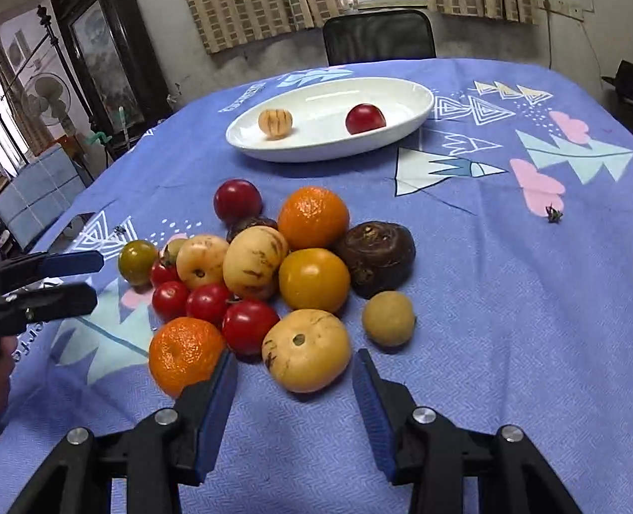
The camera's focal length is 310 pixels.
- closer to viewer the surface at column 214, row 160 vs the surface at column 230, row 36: the surface at column 214, row 160
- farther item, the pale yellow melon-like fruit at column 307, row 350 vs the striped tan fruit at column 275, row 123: the striped tan fruit
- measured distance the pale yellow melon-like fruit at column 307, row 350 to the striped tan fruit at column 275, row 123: 29 cm
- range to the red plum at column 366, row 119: 28 cm
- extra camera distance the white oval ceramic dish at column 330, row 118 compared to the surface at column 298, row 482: 27 cm
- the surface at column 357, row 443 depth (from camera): 12 cm
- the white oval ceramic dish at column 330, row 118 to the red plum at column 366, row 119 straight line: 12 cm
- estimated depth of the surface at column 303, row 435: 13 cm
